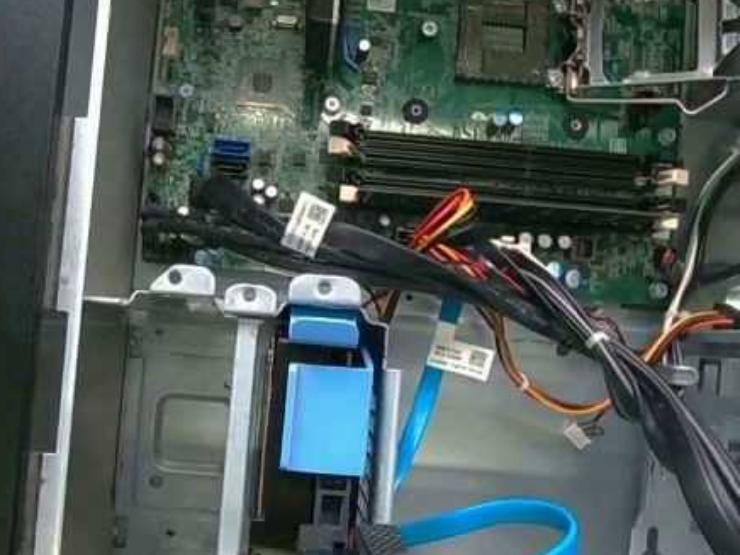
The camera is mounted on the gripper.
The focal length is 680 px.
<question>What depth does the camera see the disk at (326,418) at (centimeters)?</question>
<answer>16.2 cm</answer>
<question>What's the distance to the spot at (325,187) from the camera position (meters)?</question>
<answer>0.308 m</answer>
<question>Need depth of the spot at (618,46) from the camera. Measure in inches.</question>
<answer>13.0 in</answer>
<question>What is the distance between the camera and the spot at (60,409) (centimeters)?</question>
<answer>14.5 cm</answer>
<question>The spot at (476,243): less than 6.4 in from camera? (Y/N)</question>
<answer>N</answer>
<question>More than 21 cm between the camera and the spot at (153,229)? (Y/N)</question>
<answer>Y</answer>
